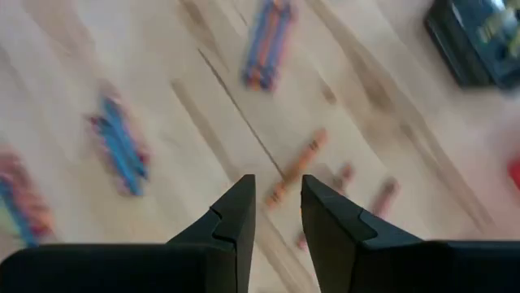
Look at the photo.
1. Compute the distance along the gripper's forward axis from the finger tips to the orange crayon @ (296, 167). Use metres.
0.140 m
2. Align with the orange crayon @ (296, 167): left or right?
right
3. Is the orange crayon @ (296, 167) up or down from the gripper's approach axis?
down
